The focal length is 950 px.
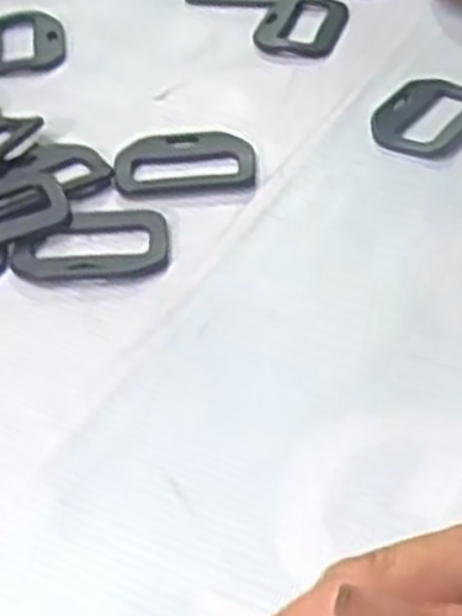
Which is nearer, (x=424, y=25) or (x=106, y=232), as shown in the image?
(x=106, y=232)

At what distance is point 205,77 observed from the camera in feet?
1.613

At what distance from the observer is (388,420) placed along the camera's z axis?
1.032ft

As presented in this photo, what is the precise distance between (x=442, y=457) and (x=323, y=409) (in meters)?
0.044

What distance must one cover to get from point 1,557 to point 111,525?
34 millimetres

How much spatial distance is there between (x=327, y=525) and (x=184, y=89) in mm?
269

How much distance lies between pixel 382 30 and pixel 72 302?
0.806ft

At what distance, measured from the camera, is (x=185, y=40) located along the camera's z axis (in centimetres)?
51.5

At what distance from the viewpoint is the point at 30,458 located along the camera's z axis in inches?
12.14

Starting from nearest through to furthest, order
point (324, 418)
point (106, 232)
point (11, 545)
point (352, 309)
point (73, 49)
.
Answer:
point (11, 545) < point (324, 418) < point (352, 309) < point (106, 232) < point (73, 49)

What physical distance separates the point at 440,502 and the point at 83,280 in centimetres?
16.3

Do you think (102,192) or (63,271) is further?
(102,192)

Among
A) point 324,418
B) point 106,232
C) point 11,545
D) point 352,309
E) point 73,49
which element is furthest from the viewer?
point 73,49

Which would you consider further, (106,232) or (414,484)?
(106,232)

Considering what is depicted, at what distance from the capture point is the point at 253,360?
0.338 m

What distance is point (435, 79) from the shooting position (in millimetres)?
464

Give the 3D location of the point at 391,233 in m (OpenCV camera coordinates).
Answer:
(0.065, -0.030, 0.388)

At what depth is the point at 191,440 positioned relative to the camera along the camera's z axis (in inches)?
12.18

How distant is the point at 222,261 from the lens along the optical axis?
37.8cm

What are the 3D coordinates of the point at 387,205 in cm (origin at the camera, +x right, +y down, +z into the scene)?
(6.6, -4.3, 40.3)

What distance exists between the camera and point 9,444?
31.4 cm

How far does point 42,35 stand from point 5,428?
0.885 ft

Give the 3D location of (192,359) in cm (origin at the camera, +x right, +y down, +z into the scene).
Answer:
(-1.4, 1.8, 33.9)
